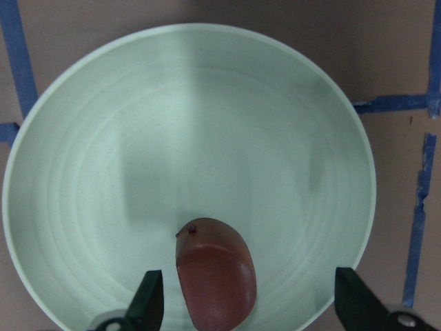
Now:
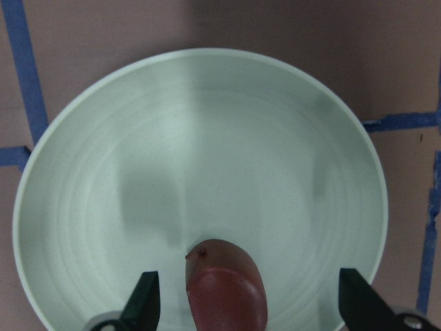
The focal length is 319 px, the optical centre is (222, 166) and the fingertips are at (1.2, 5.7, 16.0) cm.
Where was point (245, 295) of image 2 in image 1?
[234, 272]
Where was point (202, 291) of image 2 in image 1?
[192, 267]
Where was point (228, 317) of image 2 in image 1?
[217, 293]
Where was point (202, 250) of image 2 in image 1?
[192, 227]
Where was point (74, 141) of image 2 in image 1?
[64, 117]
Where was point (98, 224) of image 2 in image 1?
[88, 202]
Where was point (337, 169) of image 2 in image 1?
[328, 154]
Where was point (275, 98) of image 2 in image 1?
[268, 78]
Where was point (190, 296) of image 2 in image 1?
[180, 272]
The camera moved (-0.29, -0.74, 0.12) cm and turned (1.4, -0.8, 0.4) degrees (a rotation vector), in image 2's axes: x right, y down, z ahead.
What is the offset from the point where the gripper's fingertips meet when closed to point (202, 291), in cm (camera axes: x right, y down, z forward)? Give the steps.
Match in image 1: (192, 267)
Lens distortion: small
With the camera's turn undone = (192, 267) rotated by (-1.4, 0.8, -0.4) degrees = (197, 276)
Parallax in y = 276 - 291 = -15 px
Pixels from centre = 276 - 166 = 110 px
Depth = (focal length * move down - pixels from centre * move ahead) / parallax = (319 * (-0.74) - 110 * 0.12) / (-15) = (-236.06 - 13.2) / (-15) = -249.26 / (-15) = 16.6 cm
Right of the camera = (x - centre x) * depth / focal length = (202 - 222) * 16.6 / 319 = -1.0 cm
Down from the camera = (y - centre y) * depth / focal length = (291 - 166) * 16.6 / 319 = 6.5 cm
Offset = (right, down, depth) - fingertips = (-1.0, 6.5, 16.6) - (1.2, 5.7, 16.0) = (-2.2, 0.8, 0.6) cm
Between the fingers? maybe
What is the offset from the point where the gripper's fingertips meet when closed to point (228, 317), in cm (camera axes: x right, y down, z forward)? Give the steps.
Match in image 1: (217, 293)
Lens distortion: small
With the camera's turn undone = (217, 293) rotated by (-1.4, 0.8, -0.4) degrees = (222, 302)
Parallax in y = 302 - 317 = -15 px
Pixels from centre = 302 - 166 = 136 px
Depth = (focal length * move down - pixels from centre * move ahead) / parallax = (319 * (-0.74) - 136 * 0.12) / (-15) = (-236.06 - 16.32) / (-15) = -252.38 / (-15) = 16.8 cm
Right of the camera = (x - centre x) * depth / focal length = (228 - 222) * 16.8 / 319 = 0.3 cm
Down from the camera = (y - centre y) * depth / focal length = (317 - 166) * 16.8 / 319 = 8.0 cm
Offset = (right, down, depth) - fingertips = (0.3, 8.0, 16.8) - (1.2, 5.7, 16.0) = (-0.9, 2.3, 0.8) cm
Between the fingers? no
